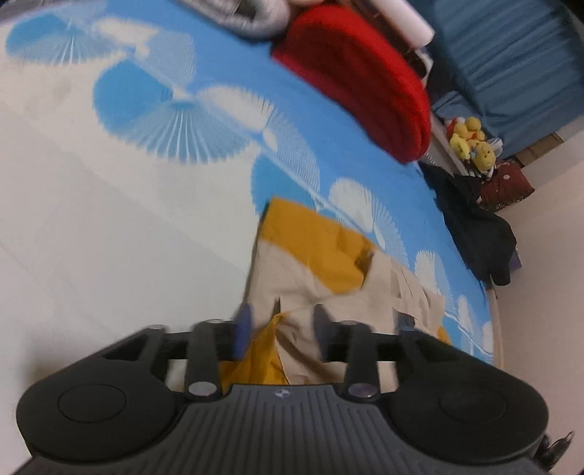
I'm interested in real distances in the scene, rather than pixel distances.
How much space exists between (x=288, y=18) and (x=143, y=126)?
0.565 metres

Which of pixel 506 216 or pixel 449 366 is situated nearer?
pixel 449 366

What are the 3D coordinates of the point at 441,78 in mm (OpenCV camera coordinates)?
(561, -593, 723)

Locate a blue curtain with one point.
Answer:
(511, 73)

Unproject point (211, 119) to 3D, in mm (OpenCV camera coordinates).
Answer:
(-120, -201, 397)

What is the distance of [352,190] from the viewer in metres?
0.575

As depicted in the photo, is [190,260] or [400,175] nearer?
[190,260]

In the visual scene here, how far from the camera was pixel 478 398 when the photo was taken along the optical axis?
0.153ft

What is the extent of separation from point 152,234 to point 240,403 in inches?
10.16

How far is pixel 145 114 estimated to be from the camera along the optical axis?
1.051ft

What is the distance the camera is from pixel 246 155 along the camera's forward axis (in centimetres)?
41.5

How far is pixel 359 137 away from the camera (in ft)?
2.415

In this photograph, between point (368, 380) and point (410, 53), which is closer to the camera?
point (368, 380)

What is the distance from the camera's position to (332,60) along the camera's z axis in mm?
612

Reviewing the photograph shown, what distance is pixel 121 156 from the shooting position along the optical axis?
0.277 meters

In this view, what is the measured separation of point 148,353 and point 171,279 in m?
0.206

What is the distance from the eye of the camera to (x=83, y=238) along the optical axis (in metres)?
0.218

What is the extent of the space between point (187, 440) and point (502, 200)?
1.882 metres
